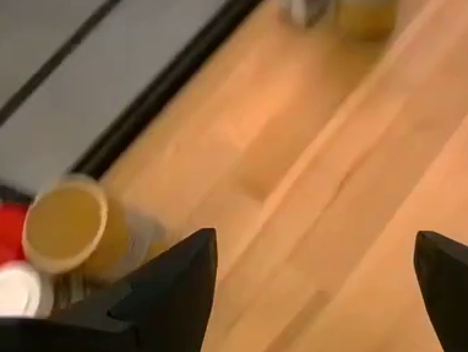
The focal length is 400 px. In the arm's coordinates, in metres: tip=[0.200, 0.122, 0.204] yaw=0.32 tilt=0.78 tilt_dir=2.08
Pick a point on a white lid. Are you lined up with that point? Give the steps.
White lid: pixel (15, 294)
Spot straight below the gripper: (337, 315)
Offset right in the picture: about -0.188 m
Offset up in the picture: about 0.007 m
Picture right, in the arm's axes = (cos(yaw), sin(yaw)) = (cos(0.32), sin(0.32)) = (0.949, 0.315)
Picture up, in the arm's axes = (-sin(yaw), cos(yaw)) = (-0.315, 0.949)
Move = offset right * picture right + offset up * picture up = -0.188 * (0.949, 0.315) + 0.007 * (-0.315, 0.949) = (-0.181, -0.053) m
New position = tip + move = (0.200, 0.122) + (-0.181, -0.053) = (0.019, 0.069) m
Length of the move = sqrt((-0.181)^2 + (-0.053)^2) = 0.189 m
Lined up (within 0.02 m)? 0.189 >= 0.02, so no
